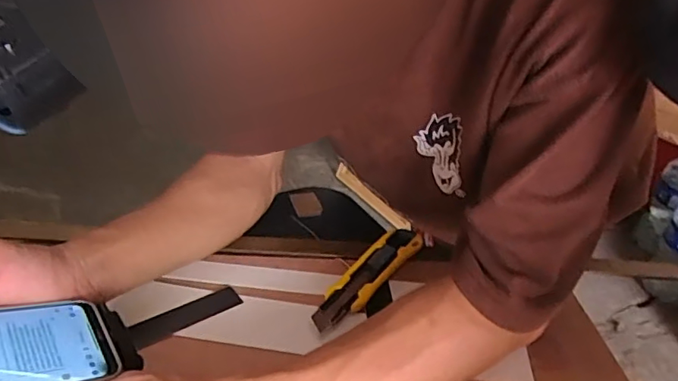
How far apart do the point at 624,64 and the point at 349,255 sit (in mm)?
299

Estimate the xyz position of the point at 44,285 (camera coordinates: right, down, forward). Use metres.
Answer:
(-0.190, 0.061, 0.353)

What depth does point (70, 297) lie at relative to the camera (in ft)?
1.205

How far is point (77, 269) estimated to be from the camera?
374 millimetres

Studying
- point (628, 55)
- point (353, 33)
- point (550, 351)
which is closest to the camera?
point (628, 55)

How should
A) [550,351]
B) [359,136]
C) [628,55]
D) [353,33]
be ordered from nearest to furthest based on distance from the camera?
[628,55], [353,33], [550,351], [359,136]

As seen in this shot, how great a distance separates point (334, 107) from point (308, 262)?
6.15 inches

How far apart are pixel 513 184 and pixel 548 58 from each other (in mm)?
84

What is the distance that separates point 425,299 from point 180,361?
0.606ft

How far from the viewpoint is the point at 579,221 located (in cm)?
36.2

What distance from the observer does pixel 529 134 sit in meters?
0.357

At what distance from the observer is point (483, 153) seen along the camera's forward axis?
40.7 cm

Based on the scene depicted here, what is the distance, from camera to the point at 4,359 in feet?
1.002

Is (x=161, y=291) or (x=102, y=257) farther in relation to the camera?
(x=161, y=291)

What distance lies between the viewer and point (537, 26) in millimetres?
318

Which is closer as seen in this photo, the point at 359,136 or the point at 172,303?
the point at 172,303

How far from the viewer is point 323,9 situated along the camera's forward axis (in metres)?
0.373

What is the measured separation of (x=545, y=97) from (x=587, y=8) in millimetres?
57

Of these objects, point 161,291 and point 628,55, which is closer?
point 628,55

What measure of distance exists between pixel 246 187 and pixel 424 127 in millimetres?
178

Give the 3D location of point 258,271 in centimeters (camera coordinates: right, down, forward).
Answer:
(-7.2, 7.3, 49.5)

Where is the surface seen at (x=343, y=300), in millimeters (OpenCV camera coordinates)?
(3, 91, 453)

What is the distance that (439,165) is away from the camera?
1.581 ft
